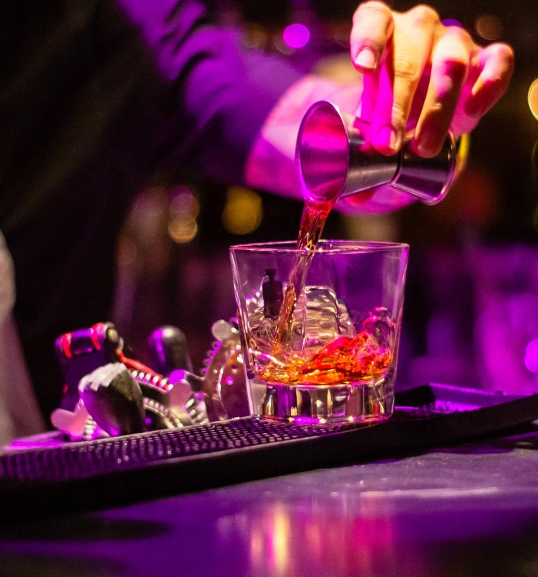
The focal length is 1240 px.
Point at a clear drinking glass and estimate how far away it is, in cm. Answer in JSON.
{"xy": [320, 328], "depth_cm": 60.2}
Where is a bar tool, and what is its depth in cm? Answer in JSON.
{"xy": [361, 165], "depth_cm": 60.9}
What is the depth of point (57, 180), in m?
0.879
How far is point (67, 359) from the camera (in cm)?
66.0
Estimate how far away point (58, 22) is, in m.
0.879
